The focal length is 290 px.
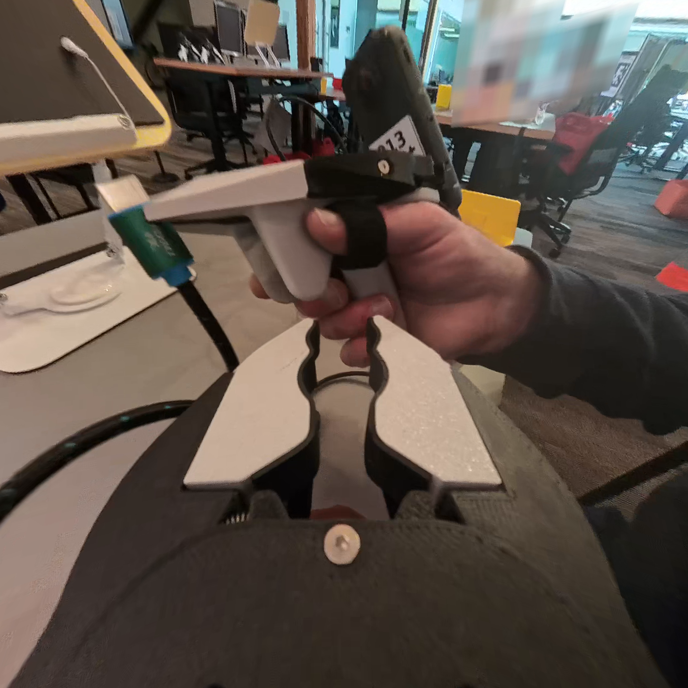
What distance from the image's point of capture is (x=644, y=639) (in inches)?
5.55

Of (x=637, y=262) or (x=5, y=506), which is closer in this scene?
(x=5, y=506)

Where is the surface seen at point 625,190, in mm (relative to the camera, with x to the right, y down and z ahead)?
(3552, -1940, 3647)

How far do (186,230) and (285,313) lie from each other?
236mm

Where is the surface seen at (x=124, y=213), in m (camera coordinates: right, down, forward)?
(-0.082, -0.049, 0.108)

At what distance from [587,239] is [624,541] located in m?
3.181

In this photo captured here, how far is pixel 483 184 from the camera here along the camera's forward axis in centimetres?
222.7

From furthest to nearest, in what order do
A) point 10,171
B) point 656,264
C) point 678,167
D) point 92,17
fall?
point 678,167 → point 656,264 → point 92,17 → point 10,171

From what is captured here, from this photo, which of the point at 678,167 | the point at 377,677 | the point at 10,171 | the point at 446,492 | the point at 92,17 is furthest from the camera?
the point at 678,167

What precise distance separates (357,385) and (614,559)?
21.3 centimetres

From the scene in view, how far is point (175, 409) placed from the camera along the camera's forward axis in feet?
0.451

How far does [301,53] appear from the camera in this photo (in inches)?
142.33

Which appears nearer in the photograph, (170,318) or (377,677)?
(377,677)

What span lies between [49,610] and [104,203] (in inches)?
15.07

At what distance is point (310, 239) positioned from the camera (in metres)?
0.139

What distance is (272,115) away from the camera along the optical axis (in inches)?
121.64

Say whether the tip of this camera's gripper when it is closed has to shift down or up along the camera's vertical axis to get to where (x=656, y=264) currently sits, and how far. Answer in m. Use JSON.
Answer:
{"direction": "up", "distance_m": 0.599}

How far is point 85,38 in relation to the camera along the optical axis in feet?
1.000

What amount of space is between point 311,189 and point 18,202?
3.424 meters

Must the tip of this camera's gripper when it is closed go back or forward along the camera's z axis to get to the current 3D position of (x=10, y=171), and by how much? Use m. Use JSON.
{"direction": "forward", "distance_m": 0.102}

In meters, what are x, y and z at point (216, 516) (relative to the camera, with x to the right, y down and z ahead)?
(-0.025, 0.034, 0.056)

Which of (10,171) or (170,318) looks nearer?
(10,171)

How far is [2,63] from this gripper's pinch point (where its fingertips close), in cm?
38.9

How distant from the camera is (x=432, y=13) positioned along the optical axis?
4.804 meters

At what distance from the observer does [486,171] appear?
2135 mm

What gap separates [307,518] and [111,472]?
154 mm

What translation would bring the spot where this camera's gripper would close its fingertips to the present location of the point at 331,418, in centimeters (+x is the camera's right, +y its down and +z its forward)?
(-1.2, 7.9, 12.3)
